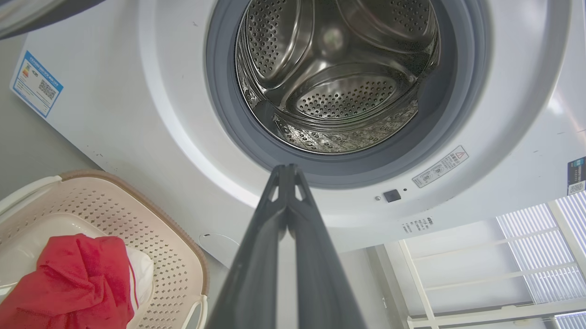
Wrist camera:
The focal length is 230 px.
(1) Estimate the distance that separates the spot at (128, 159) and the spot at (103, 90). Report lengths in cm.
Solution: roughly 13.4 centimeters
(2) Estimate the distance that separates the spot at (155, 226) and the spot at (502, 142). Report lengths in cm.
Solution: roughly 54.6 centimeters
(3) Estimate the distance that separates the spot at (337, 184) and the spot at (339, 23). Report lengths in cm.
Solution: roughly 43.4 centimeters
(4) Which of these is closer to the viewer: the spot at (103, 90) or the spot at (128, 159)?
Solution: the spot at (103, 90)
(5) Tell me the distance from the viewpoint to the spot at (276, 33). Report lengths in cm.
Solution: roughly 61.6 centimeters
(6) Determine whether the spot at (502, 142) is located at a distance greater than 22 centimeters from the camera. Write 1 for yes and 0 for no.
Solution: 1
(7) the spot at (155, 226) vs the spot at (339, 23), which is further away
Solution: the spot at (339, 23)
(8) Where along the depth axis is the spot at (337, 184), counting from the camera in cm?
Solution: roughly 39.1 centimeters
